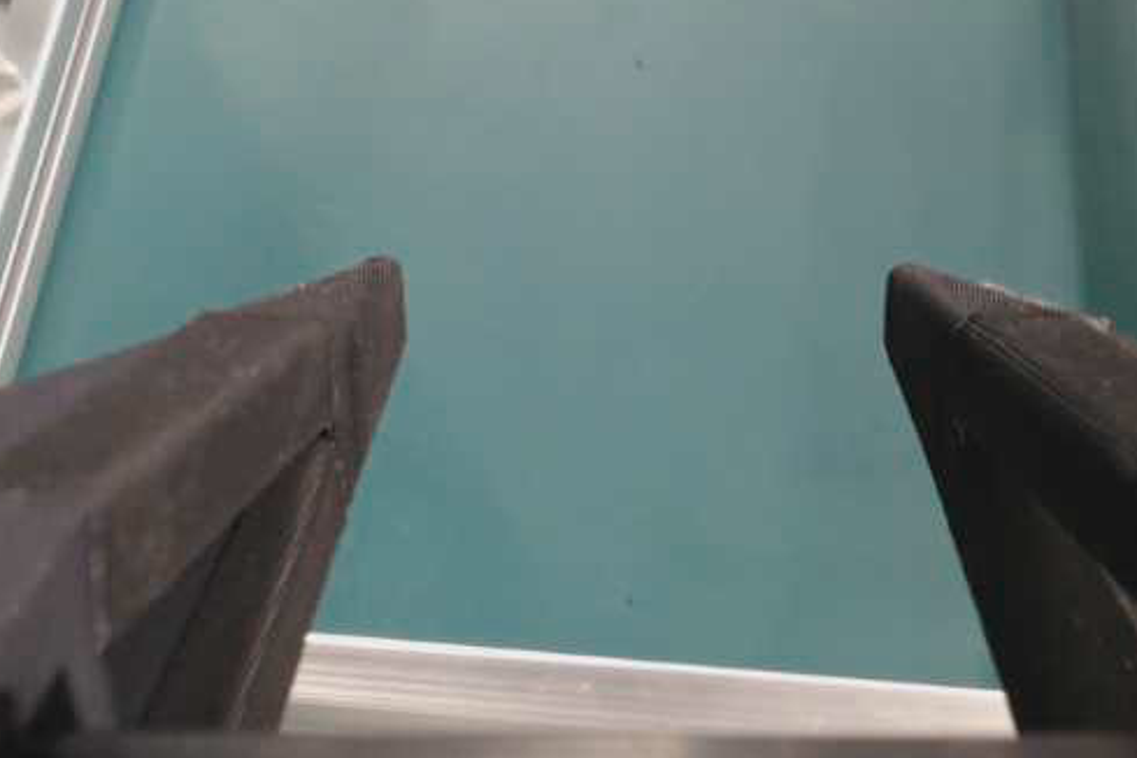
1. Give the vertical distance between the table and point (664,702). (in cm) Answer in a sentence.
Its height is 2.9cm.
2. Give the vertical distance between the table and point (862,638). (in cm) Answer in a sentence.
It's 0.0cm up.
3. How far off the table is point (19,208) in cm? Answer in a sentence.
Its height is 2.3cm.
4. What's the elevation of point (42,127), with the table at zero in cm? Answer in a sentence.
It's 2.3cm up.
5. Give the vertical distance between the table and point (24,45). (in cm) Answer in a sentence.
Its height is 3.1cm.
